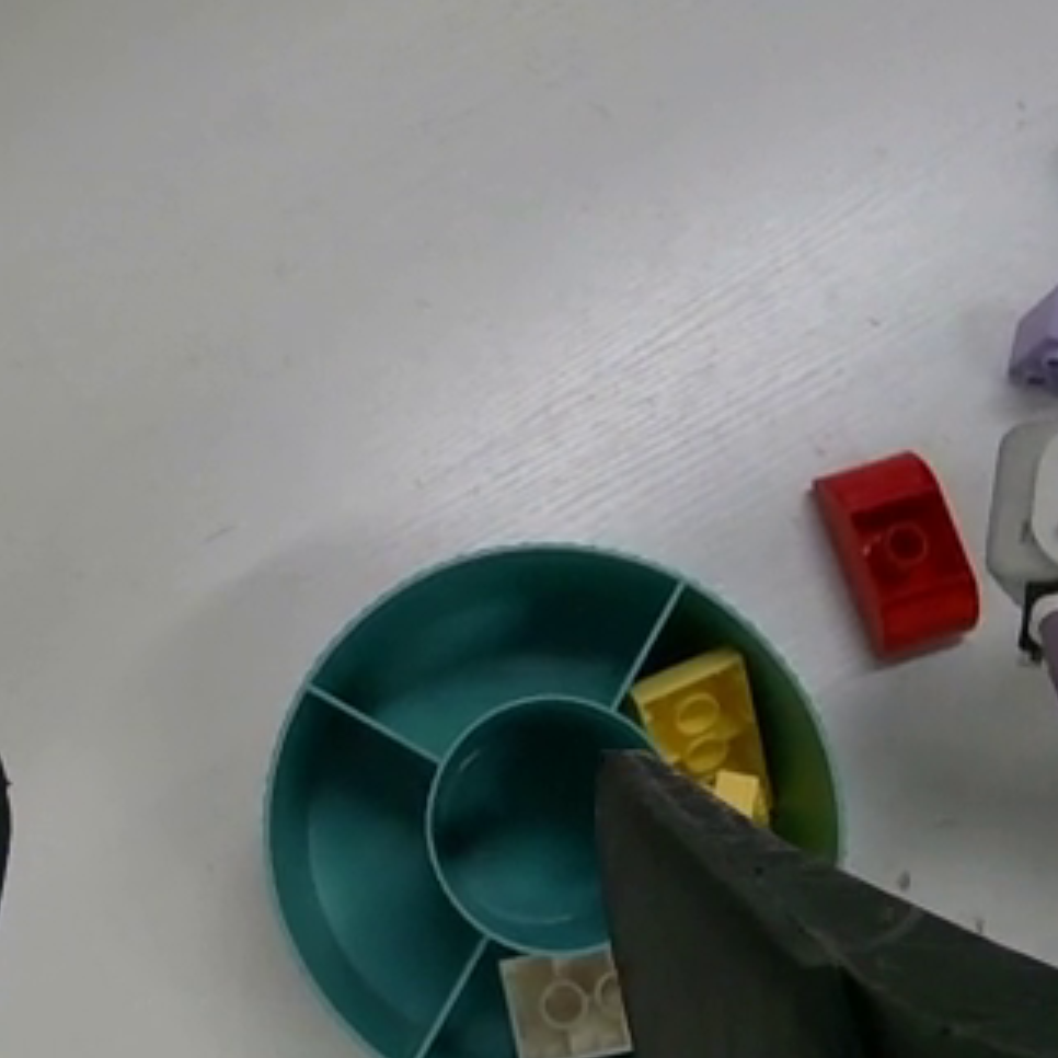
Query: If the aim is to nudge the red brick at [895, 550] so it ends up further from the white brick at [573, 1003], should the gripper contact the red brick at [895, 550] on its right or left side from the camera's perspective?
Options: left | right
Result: left
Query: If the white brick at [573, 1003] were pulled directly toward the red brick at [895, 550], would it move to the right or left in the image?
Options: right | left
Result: right
